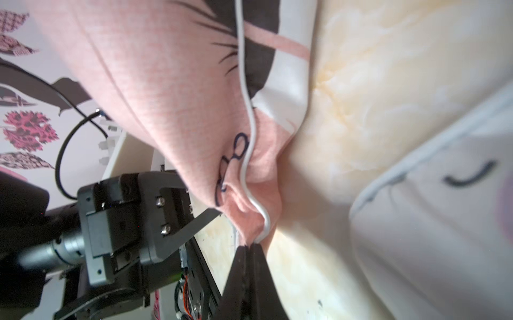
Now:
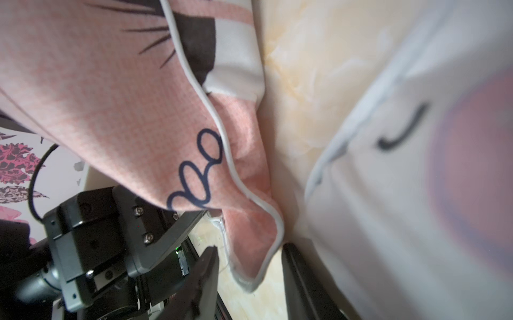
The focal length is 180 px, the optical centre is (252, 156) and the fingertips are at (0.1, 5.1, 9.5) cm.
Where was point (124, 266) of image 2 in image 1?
[138, 252]
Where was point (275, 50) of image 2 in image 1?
[331, 80]
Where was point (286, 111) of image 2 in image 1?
[333, 133]
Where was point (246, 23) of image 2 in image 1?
[302, 58]
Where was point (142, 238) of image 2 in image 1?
[160, 228]
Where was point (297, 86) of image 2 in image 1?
[349, 114]
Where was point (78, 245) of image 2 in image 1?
[110, 224]
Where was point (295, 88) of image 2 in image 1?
[346, 116]
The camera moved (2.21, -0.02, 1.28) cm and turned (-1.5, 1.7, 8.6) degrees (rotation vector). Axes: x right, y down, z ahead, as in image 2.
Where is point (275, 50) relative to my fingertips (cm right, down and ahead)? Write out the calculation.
In image 1: (331, 80)
Lens distortion: small
With the camera's turn undone = (331, 80) rotated by (1.5, -1.7, -8.6) degrees = (313, 65)
Shift in x = 313 − 275 = 38 px
Pixels from centre = 313 − 252 = 61 px
Depth = (focal length × move right − pixels from centre × move ahead) ÷ shift = (180 × 2.21 − 61 × 1.28) ÷ 38 = (397.8 − 78.08) ÷ 38 = 319.72 ÷ 38 = 8.4 cm
Right of the camera ≈ 1.1 cm
Down from the camera ≈ -4.6 cm
Offset = (right, down, depth) − fingertips = (1.1, -4.6, 8.4) − (0.1, 5.1, 9.5) = (1.0, -9.7, -1.1) cm
Between the fingers? no
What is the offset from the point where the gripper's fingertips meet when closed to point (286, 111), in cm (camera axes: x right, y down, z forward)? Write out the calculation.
In image 1: (333, 133)
Lens distortion: small
With the camera's turn undone = (333, 133) rotated by (1.5, -1.7, -8.6) degrees = (322, 117)
Shift in x = 322 − 286 = 36 px
Pixels from centre = 322 − 252 = 70 px
Depth = (focal length × move right − pixels from centre × move ahead) ÷ shift = (180 × 2.21 − 70 × 1.28) ÷ 36 = (397.8 − 89.6) ÷ 36 = 308.2 ÷ 36 = 8.6 cm
Right of the camera = (x − centre x) × depth ÷ focal length = (286 − 252) × 8.6 ÷ 180 = 1.6 cm
Down from the camera = (y − centre y) × depth ÷ focal length = (111 − 156) × 8.6 ÷ 180 = -2.1 cm
Offset = (right, down, depth) − fingertips = (1.6, -2.1, 8.6) − (0.1, 5.1, 9.5) = (1.5, -7.2, -0.9) cm
Between the fingers? no
